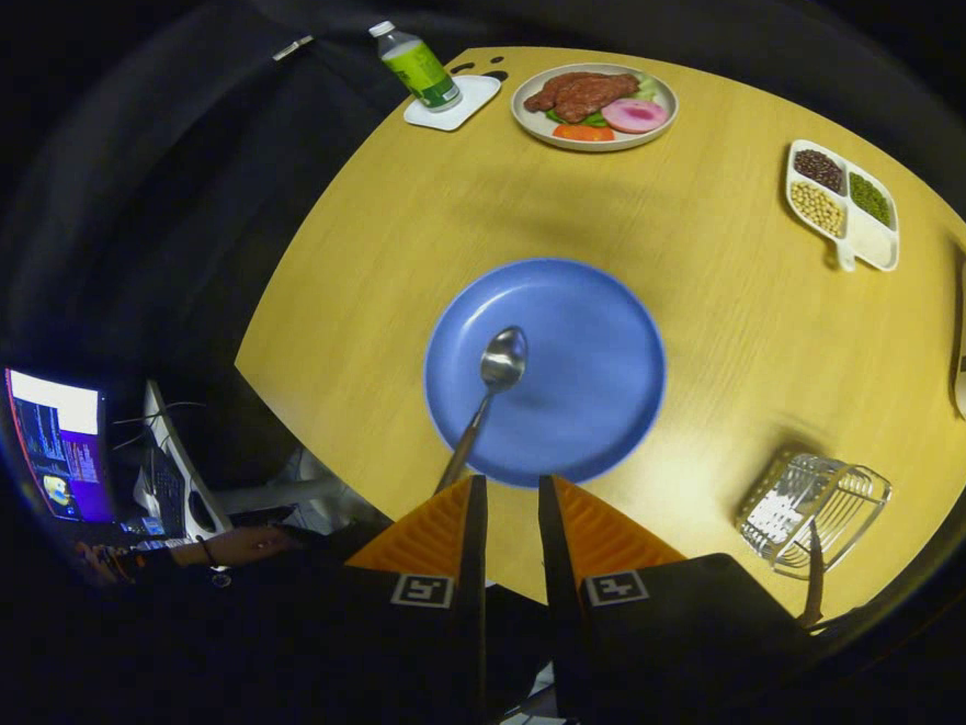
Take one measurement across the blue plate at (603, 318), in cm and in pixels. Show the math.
Real span ~ 20.8 cm
Edges: (423, 372), (666, 372)
Span in the image = 666 - 423 = 243 px
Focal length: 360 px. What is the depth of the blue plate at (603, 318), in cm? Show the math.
Depth = focal length * real span / span in the image = 360 * 20.8 / 243 = 30.8 cm
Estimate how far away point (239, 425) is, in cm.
93.2
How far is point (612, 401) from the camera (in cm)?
28.5
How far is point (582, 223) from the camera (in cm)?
33.5
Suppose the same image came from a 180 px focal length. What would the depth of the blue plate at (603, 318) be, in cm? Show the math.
Depth = focal length * real span / span in the image = 180 * 20.8 / 243 = 15.4 cm
